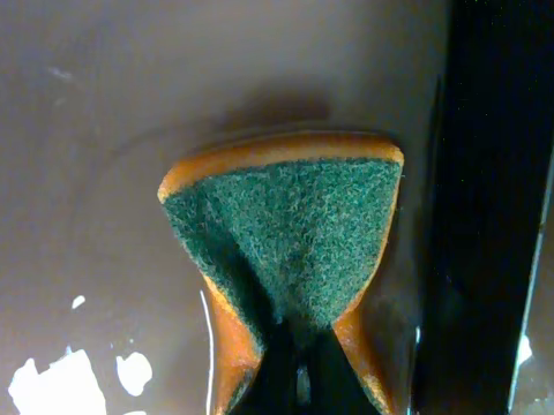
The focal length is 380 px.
Depth reading at point 298,131 in cm? Number only. Answer: 10.3
What's the difference between how far point 103,208 is and how far point 476,129 is from the camera in cm? Number only. Answer: 2.3
How far from the camera would you say point 142,164 is in cm? Number only. Answer: 10.7
How far away does point 267,273 sit from the point where this was shot in cm? Number only. Answer: 9.6
